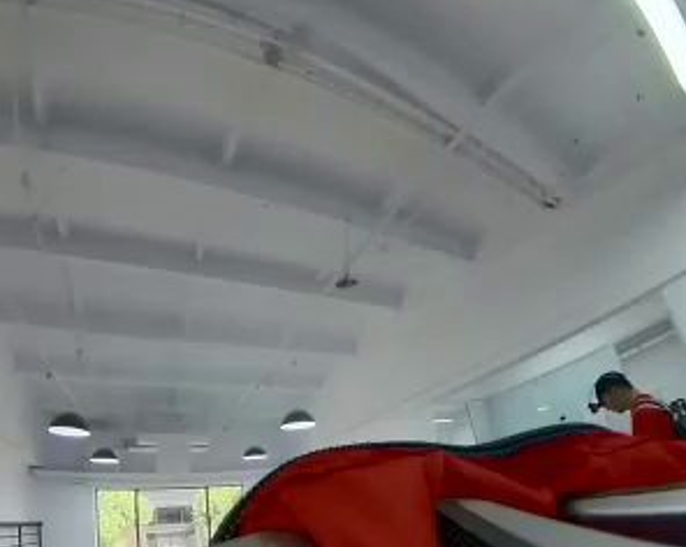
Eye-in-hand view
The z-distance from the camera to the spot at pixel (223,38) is 72.1in.
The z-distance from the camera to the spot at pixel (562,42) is 74.3in.
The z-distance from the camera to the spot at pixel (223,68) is 86.8in.
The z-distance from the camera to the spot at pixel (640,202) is 94.0in.
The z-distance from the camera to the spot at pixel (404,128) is 93.5in.
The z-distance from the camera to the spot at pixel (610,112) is 90.2in.
